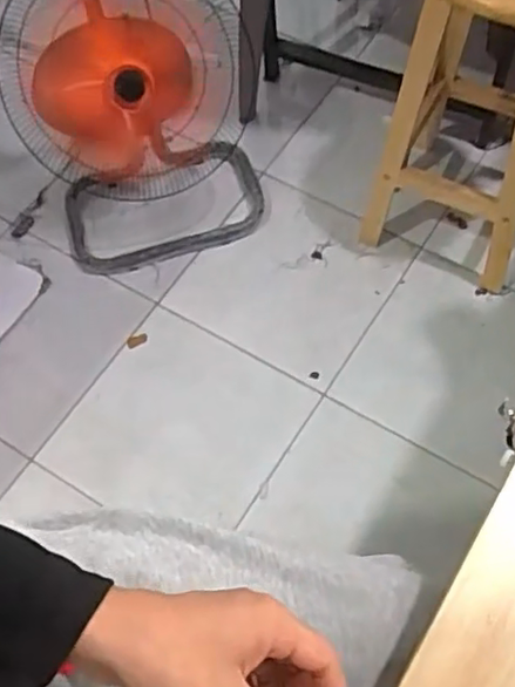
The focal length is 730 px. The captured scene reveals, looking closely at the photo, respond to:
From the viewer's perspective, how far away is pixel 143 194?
5.363ft

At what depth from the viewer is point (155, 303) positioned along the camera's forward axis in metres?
1.59

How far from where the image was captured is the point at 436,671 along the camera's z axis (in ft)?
1.43

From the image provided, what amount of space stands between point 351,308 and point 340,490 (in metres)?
0.38

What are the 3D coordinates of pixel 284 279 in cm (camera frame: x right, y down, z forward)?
(5.9, -13.7, 160.2)

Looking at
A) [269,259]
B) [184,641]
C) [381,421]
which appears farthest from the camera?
[269,259]

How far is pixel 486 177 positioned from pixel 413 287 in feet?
1.27

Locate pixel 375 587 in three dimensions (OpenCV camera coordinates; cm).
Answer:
(9.0, 18.5, 54.1)

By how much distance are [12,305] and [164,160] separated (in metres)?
0.47

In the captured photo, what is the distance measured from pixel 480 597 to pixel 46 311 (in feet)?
4.33

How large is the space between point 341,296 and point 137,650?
1.25 meters

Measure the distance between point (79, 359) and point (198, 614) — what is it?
121.7 centimetres

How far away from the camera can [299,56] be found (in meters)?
1.89

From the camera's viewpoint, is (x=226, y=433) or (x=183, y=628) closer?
(x=183, y=628)

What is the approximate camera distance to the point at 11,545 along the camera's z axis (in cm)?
39.5

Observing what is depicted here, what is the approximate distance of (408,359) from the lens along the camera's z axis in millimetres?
1471

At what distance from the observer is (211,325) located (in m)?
1.55

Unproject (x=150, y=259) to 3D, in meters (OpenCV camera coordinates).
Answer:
(-0.233, -0.181, 1.633)

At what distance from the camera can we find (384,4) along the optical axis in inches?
87.68

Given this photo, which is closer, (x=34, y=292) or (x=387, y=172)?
(x=387, y=172)

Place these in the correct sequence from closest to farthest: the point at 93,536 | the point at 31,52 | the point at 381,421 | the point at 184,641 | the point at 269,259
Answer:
the point at 184,641, the point at 93,536, the point at 381,421, the point at 269,259, the point at 31,52

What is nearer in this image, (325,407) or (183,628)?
(183,628)

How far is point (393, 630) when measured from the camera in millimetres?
530
